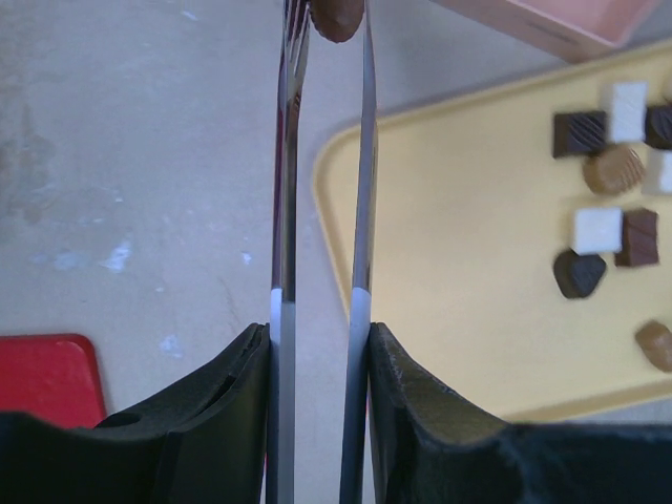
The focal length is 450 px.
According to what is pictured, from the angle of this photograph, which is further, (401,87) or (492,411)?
(492,411)

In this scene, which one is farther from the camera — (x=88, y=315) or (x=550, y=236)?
(x=88, y=315)

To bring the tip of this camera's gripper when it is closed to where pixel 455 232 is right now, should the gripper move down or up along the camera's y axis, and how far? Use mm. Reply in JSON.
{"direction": "up", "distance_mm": 39}

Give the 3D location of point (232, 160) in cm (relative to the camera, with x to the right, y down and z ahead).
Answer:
(-6.5, -5.8, 28.7)

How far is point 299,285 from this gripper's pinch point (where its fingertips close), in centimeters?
15.4

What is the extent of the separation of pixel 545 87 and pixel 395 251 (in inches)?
5.24

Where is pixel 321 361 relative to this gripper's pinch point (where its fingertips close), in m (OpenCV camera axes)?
(-0.005, 0.049, 0.164)

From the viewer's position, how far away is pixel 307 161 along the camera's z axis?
0.284 meters

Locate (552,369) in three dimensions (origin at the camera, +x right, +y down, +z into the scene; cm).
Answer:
(14.8, 8.0, 30.2)

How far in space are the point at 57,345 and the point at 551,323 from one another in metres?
0.337

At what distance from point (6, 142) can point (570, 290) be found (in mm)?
372

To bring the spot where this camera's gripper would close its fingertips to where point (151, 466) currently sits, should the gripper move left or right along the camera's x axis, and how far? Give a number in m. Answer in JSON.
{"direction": "left", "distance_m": 0.016}

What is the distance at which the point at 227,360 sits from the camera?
10.5 centimetres

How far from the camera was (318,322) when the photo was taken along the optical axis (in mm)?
306

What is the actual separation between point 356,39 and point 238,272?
16.3 centimetres

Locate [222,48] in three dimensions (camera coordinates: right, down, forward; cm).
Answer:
(-6.9, -12.3, 27.4)

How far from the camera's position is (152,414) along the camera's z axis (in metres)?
0.074

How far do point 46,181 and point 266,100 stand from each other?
0.154 meters

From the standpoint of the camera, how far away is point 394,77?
27.2 centimetres

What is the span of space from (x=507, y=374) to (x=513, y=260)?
0.261ft

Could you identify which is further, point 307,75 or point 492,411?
point 492,411

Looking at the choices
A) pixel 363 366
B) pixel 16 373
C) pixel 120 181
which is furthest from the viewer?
pixel 16 373

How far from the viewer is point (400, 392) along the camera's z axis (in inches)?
3.44

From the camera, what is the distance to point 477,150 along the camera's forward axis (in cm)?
27.6

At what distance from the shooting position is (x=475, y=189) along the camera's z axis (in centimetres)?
28.1

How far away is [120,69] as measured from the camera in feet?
0.917

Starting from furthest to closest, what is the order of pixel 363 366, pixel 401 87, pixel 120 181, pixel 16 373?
pixel 16 373 → pixel 120 181 → pixel 401 87 → pixel 363 366
